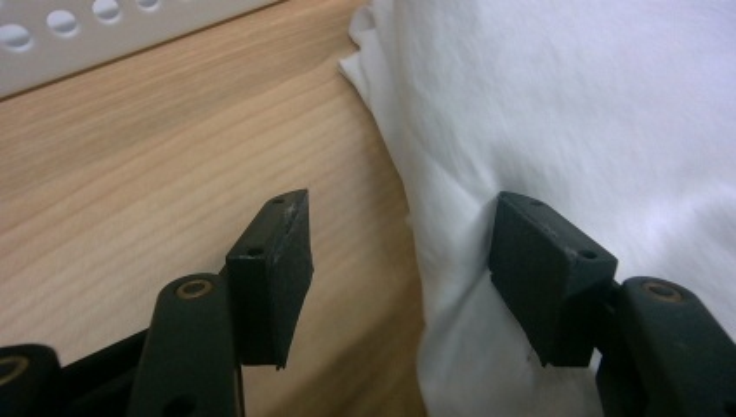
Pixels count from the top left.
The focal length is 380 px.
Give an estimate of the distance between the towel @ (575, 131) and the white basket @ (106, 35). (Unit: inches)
about 7 in
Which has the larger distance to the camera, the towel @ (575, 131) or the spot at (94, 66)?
the spot at (94, 66)
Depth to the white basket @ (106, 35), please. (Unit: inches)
about 6 in
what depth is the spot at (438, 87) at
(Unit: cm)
about 10 cm
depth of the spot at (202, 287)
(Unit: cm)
about 7 cm
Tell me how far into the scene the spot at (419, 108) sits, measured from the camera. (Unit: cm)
about 11 cm
